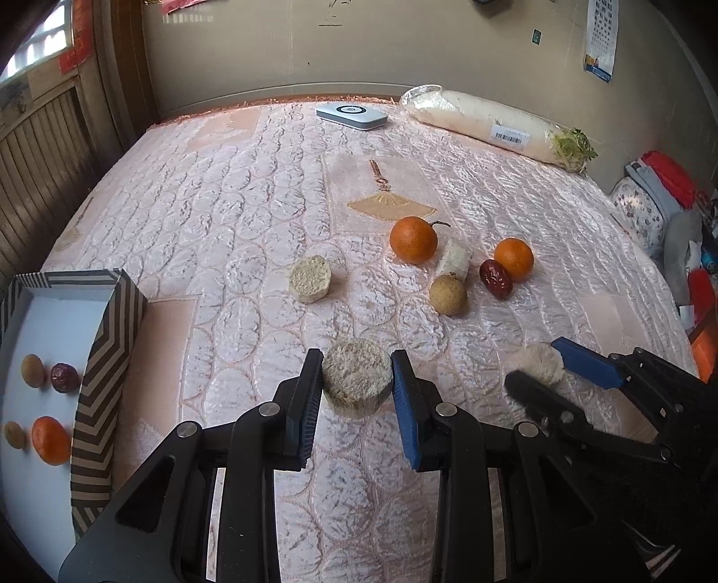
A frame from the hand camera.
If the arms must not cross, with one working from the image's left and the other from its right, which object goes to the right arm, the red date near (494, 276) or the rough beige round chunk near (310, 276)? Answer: the red date
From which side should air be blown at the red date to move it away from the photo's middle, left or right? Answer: left
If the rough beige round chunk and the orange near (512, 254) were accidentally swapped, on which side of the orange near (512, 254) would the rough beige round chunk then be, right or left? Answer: right
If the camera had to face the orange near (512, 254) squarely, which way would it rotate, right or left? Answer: right
